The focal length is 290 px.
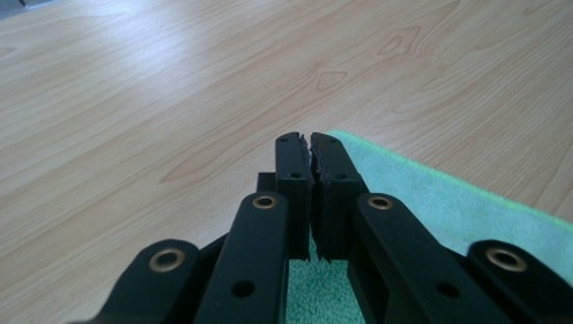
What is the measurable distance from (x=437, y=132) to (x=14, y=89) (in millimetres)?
294

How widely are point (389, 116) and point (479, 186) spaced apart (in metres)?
0.072

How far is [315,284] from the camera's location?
0.147 m

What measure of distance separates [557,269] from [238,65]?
9.35 inches

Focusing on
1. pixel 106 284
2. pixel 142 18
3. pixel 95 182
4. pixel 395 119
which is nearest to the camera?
pixel 106 284

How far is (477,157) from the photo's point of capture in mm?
195

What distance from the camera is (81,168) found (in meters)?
0.174

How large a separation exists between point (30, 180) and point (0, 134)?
0.044 meters

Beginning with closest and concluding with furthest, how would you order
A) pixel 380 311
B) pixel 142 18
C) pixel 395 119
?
pixel 380 311 < pixel 395 119 < pixel 142 18

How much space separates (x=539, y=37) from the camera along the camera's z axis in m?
0.268

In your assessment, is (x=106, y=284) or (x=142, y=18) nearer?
(x=106, y=284)

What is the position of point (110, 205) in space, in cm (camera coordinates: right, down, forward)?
(-9.9, 2.4, 16.3)

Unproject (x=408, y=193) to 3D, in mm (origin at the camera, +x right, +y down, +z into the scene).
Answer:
(74, 19, 177)

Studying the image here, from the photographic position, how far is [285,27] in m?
0.253

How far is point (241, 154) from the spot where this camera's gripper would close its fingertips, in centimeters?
8.4

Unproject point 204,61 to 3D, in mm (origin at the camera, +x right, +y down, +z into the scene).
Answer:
(-63, -78, 226)

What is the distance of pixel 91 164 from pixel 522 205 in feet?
0.861

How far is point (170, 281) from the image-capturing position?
2.15 inches

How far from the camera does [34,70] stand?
0.692 ft

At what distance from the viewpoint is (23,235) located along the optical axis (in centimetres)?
15.2

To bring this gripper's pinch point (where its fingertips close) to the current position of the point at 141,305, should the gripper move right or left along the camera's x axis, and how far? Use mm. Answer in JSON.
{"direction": "left", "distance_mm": 30}

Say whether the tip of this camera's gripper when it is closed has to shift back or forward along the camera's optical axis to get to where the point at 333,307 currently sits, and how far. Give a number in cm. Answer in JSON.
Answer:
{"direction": "forward", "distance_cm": 3.5}

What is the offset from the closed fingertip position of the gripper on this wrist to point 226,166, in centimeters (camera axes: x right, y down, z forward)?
(-4.2, 0.7, 7.2)

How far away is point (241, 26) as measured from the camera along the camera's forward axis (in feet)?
0.821

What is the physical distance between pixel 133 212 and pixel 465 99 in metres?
0.241

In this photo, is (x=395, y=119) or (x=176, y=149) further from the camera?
(x=395, y=119)
